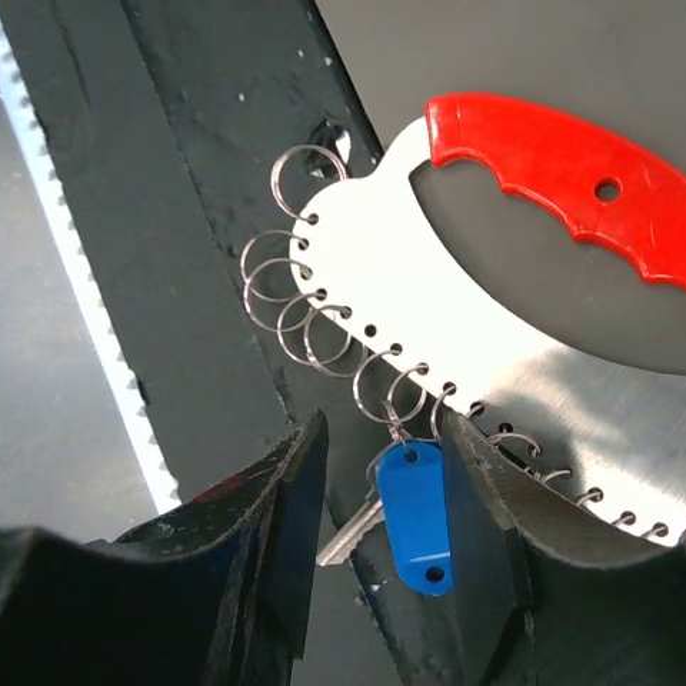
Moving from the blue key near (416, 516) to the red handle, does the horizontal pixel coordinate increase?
Yes.
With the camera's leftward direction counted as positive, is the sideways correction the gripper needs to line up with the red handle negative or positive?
Negative.
